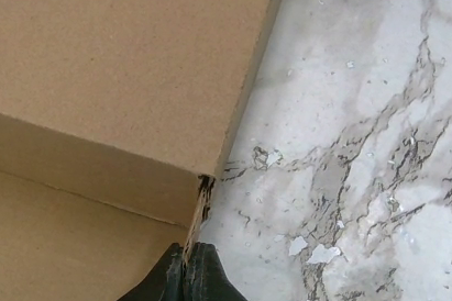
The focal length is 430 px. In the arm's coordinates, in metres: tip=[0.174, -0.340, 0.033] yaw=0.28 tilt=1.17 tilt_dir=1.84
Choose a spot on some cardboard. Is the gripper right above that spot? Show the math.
Cardboard: at (54, 81)
Going straight down, the gripper lands at: (190, 262)
Error right in the image ≈ -0.038 m
Error up in the image ≈ 0.041 m
Image right, in the arm's axes = (cos(yaw), sin(yaw)) = (cos(0.28), sin(0.28)) = (0.961, 0.276)
Image up, in the arm's axes = (-sin(yaw), cos(yaw)) = (-0.276, 0.961)
Move = error right × image right + error up × image up = -0.038 × (0.961, 0.276) + 0.041 × (-0.276, 0.961) = (-0.048, 0.029) m
Target = tip + move = (0.174, -0.340) + (-0.048, 0.029) = (0.126, -0.311) m
Distance to move = √((-0.048)² + 0.029²) = 0.056 m
Lined up (within 0.02 m)? 0.056 ≥ 0.02, so no
